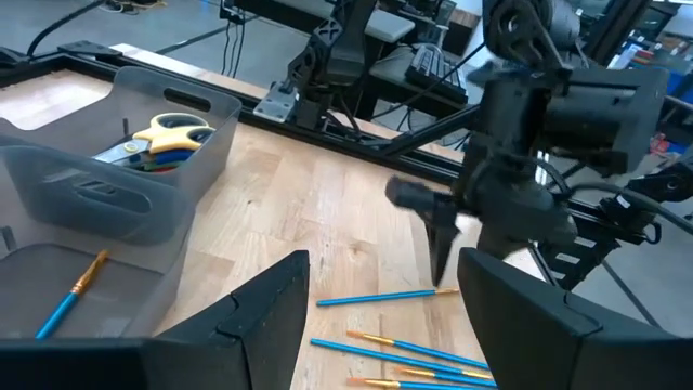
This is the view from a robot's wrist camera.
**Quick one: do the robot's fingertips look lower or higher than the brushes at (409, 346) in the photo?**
Higher.

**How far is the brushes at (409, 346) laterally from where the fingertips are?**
Right: 4.1 centimeters.

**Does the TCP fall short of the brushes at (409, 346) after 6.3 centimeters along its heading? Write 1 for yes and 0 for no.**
1

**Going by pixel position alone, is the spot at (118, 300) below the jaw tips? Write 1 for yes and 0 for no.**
1.

